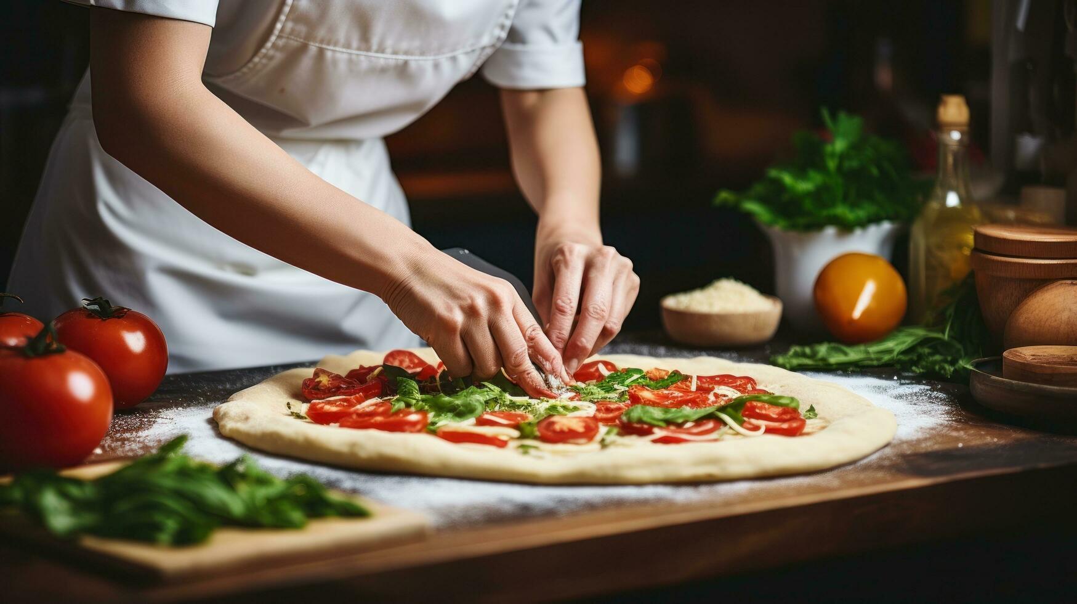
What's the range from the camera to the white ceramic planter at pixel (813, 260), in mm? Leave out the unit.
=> 1366
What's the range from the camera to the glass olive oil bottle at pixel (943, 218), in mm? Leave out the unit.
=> 1284
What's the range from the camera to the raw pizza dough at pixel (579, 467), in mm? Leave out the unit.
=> 947
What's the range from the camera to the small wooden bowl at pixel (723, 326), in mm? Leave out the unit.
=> 1302
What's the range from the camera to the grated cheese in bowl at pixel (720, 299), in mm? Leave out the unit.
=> 1324
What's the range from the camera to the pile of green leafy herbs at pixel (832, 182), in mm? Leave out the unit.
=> 1366
